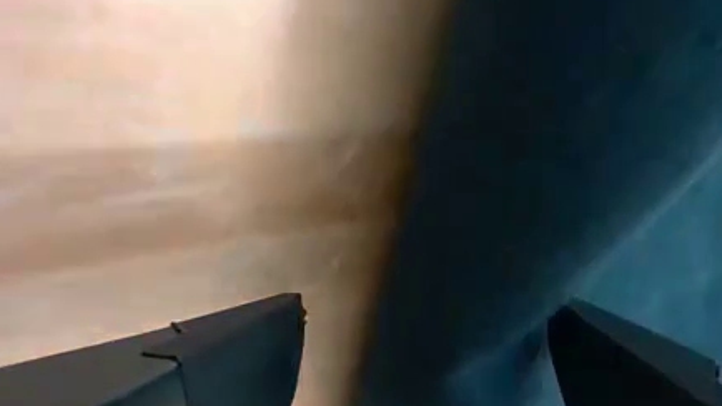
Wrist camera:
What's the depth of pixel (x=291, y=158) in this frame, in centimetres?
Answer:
10.1 cm
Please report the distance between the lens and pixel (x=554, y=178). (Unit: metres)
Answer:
0.100 m
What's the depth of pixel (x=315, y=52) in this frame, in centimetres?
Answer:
9.5 cm
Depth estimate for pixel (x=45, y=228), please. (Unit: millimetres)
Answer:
83 mm
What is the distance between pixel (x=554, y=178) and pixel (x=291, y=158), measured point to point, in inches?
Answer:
1.9 in
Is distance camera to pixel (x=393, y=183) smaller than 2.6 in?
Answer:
No
